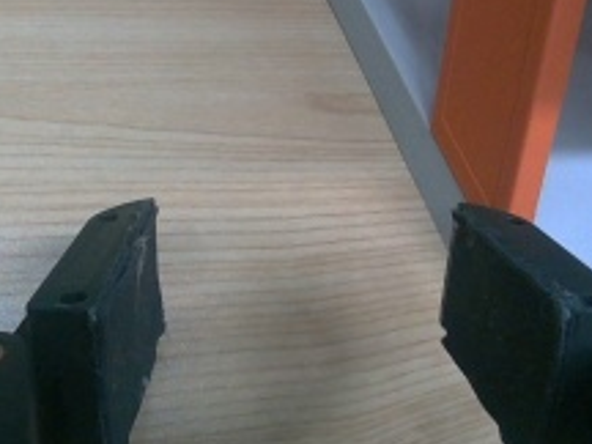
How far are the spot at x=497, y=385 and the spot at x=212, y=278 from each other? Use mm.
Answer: 58 mm or so.
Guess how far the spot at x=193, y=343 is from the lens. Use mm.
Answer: Depth: 111 mm.
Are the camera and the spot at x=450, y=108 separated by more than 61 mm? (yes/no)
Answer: yes
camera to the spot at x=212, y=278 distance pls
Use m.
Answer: Maybe 0.120 m.
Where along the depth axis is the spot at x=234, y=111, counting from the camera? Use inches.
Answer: That's 5.9 in.
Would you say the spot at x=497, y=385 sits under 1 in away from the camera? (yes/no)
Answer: no
